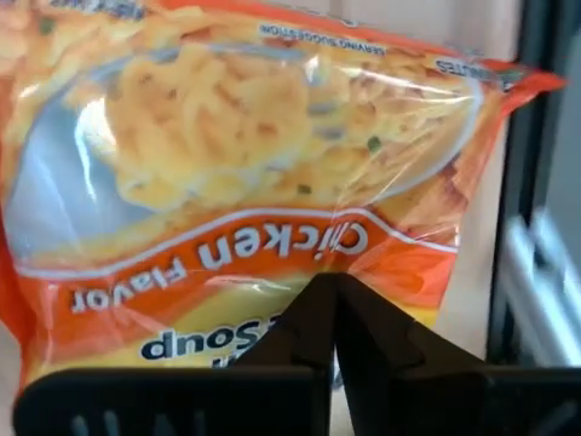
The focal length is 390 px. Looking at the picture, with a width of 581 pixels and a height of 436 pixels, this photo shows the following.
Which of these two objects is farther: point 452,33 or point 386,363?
point 452,33

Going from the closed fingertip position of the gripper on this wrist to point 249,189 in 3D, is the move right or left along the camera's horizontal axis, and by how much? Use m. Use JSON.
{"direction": "left", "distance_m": 0.021}

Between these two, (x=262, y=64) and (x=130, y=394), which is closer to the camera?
(x=130, y=394)

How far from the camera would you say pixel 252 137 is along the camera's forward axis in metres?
0.095

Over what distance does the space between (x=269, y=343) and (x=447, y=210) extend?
0.074 metres

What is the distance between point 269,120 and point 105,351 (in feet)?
0.235

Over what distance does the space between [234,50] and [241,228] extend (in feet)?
0.138

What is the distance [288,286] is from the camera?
0.355 feet

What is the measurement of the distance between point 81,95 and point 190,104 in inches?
0.91

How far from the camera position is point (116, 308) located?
9.9cm

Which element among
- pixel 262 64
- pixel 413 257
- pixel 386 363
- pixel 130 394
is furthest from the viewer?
pixel 413 257

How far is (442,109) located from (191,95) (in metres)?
0.066

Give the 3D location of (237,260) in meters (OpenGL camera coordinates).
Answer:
(-0.014, -0.011, -0.102)

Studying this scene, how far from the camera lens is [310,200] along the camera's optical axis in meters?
0.101

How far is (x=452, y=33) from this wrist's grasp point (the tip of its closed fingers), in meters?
0.093

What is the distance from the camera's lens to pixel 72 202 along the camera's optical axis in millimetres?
90

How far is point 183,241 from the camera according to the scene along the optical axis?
9.7cm

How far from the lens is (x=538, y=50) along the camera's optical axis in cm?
14.1

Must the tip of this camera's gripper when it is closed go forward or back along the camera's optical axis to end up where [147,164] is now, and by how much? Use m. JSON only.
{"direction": "back", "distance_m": 0.019}

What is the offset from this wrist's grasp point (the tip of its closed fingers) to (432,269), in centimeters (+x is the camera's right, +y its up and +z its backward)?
(3.2, 0.5, -0.8)

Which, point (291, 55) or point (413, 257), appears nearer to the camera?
point (291, 55)

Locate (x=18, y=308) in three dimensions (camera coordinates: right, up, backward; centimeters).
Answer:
(-6.8, -2.3, -9.8)

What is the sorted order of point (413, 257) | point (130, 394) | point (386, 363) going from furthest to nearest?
point (413, 257) → point (386, 363) → point (130, 394)

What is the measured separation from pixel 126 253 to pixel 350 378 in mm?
59

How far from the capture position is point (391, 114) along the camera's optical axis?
4.03 inches

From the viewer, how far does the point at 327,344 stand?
6.5 centimetres

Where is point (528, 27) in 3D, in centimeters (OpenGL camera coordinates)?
(8.3, 6.7, -13.6)
